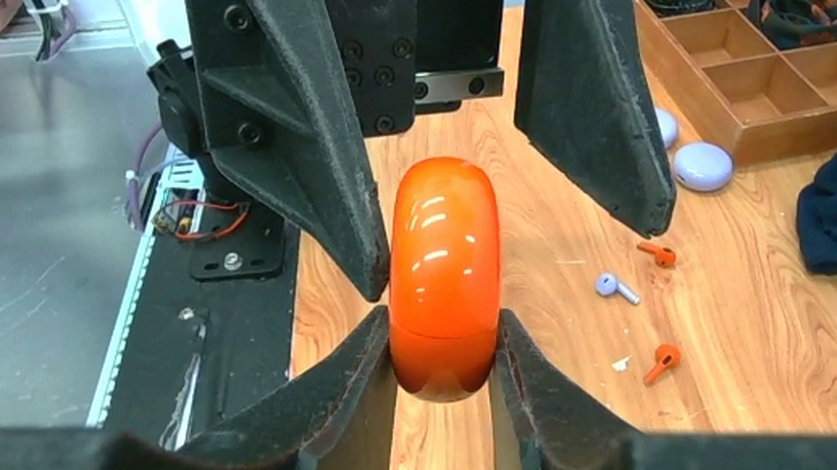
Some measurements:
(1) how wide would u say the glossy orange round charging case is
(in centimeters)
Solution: 2 centimetres
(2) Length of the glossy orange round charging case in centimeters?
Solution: 5 centimetres
